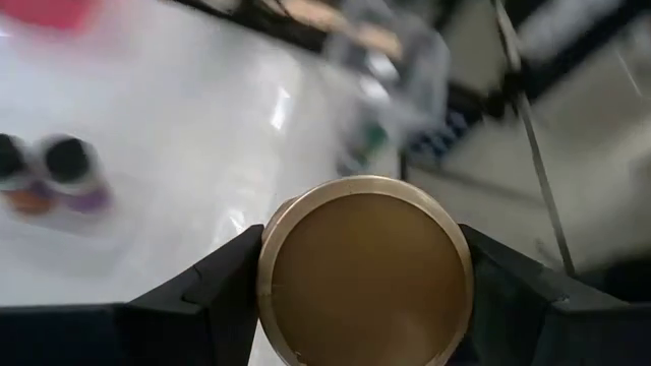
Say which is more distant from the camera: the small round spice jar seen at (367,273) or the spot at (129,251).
The spot at (129,251).
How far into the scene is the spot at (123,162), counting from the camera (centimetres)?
Approximately 45.8 centimetres.
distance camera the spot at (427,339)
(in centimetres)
Approximately 8.4 centimetres.
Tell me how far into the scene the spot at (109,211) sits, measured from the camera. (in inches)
Approximately 16.5 inches.
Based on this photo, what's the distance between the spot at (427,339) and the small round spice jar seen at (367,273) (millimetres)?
Approximately 23 millimetres.
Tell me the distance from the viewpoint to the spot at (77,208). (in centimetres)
Approximately 36.8 centimetres.
